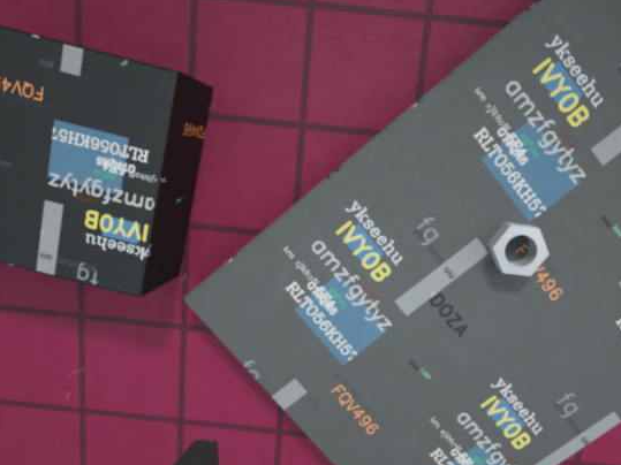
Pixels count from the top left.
Q1. How much space is there between your fingertips and the nut?
A1. Around 3.1 inches to the nut.

Q2. Sideways move to line up with the box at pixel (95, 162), please.
A2. Looks like 3.8 inches to the left.

Q3. The box: still ahead of the fingertips after they advance 0.8 inches in the direction they face?
A3. Yes.

Q4. find the forward offset of the book from the fingertips along the gripper's axis
A4. Roughly 2.3 inches.

Q5. Relative to the gripper's current aim, how far over and up or down is the book?
A5. Just 0.3 inches to the right and 1.1 inches up.

Q6. What's the vertical misalignment between the gripper heading and the box, seen in the wrist cam?
A6. 2.9 inches up relative to the gripper axis.

